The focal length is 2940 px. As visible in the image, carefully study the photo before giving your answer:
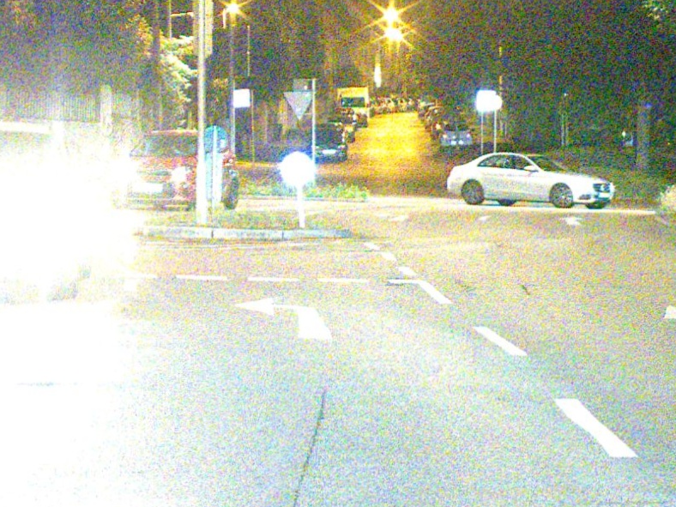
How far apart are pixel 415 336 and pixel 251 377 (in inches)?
148

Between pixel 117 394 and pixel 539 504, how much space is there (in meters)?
5.04

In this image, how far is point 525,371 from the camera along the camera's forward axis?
18.7 m

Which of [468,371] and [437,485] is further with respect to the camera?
[468,371]

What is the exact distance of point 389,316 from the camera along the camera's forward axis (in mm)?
23954

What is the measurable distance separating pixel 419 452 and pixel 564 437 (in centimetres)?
107

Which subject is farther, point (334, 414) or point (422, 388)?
point (422, 388)

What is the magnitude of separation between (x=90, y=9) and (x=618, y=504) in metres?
64.8

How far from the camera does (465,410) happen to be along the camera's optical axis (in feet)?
53.4

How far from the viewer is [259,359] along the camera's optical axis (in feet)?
63.2

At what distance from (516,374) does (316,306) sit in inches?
262

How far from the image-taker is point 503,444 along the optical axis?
48.1 ft

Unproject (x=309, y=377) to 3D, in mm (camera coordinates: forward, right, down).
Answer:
(17989, -177, 753)

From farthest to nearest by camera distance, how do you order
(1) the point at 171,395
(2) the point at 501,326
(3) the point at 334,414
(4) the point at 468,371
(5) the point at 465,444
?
1. (2) the point at 501,326
2. (4) the point at 468,371
3. (1) the point at 171,395
4. (3) the point at 334,414
5. (5) the point at 465,444

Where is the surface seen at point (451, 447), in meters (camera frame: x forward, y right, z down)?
(14.40, 0.55, 0.94)

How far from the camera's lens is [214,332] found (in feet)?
71.4

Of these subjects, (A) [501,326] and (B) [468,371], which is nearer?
(B) [468,371]

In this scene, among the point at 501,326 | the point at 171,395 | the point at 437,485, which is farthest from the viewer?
the point at 501,326

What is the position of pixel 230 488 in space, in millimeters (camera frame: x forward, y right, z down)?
(12607, -460, 995)

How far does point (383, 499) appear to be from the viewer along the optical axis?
40.3 ft

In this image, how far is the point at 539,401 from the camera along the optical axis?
1683cm

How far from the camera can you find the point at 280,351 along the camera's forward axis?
65.9 ft

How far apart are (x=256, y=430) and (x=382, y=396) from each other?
78.6 inches
